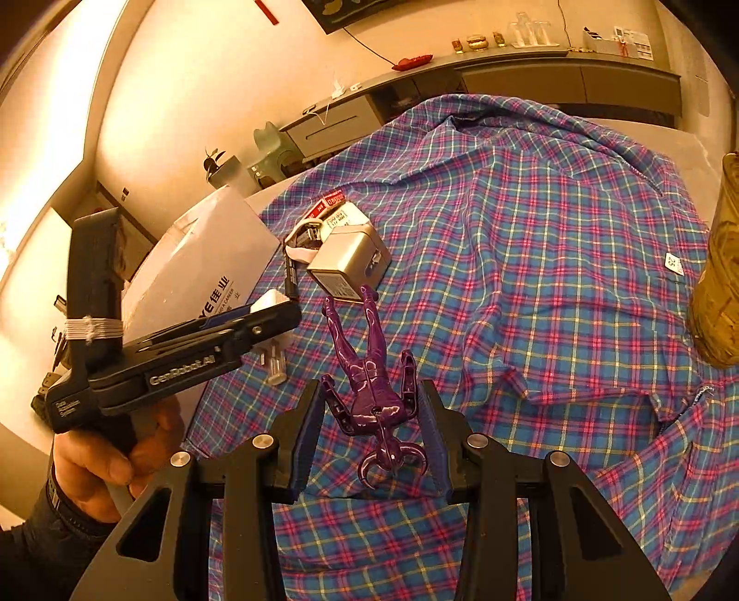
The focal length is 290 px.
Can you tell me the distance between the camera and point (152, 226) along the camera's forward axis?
3776 millimetres

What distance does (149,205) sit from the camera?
3214mm

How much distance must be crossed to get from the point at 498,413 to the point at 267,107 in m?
2.303

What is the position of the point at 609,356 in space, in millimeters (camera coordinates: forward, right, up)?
(124, 144, -26)

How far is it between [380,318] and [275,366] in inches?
4.00

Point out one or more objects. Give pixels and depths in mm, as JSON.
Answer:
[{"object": "plaid cloth", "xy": [531, 278], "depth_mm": 178}, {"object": "gold tin", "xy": [347, 259], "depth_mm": 214}]

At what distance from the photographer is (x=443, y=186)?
0.286 meters

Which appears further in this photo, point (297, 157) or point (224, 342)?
point (297, 157)

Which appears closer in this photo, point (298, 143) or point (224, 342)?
point (224, 342)

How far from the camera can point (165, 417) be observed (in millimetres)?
130

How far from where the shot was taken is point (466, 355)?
0.152 metres

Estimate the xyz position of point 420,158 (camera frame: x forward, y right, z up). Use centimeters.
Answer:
(31.0, 6.3, 19.0)

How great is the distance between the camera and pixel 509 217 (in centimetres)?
21.5

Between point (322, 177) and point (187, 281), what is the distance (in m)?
0.269

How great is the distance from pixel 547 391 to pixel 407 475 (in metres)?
0.092

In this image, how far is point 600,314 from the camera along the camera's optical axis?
0.452 ft

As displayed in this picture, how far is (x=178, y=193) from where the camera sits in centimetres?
277.1

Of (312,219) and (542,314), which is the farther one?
(312,219)
